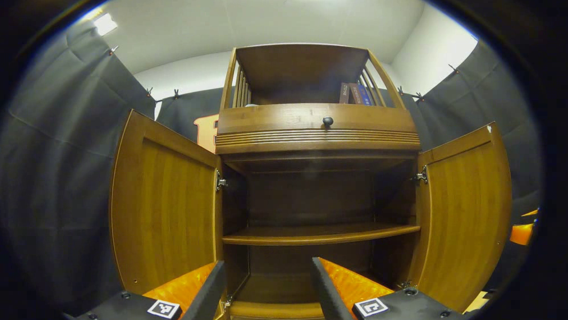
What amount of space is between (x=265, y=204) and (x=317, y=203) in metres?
0.243

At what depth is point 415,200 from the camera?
1.396 ft

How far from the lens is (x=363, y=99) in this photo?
0.767 meters

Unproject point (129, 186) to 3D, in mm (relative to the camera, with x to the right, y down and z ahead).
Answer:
(-222, 36, 193)

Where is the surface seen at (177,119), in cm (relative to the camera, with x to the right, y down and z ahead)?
(-80.6, -38.4, 120.9)

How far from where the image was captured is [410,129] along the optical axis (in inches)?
17.59

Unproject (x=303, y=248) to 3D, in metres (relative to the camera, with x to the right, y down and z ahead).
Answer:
(0.104, 0.474, 0.779)

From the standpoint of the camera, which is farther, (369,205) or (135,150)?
(369,205)

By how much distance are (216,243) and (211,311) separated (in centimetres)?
39.0

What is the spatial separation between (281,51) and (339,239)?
878mm

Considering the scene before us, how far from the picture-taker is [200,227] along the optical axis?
369mm

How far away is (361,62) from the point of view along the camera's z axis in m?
0.744

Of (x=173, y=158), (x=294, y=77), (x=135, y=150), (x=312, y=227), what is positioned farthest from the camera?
(x=294, y=77)

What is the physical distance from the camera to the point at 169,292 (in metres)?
0.067

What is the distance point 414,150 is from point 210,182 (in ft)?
1.875

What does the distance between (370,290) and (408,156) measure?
1.565 feet

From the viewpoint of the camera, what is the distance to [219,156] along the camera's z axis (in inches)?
19.29

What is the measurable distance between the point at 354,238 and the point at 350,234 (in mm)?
58

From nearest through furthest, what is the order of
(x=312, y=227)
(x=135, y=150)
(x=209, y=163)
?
(x=135, y=150) < (x=209, y=163) < (x=312, y=227)

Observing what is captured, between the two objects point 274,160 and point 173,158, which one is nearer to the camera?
point 173,158

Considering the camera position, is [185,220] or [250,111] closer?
[185,220]

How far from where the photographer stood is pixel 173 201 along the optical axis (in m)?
0.293

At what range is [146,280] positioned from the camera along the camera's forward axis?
0.168 metres
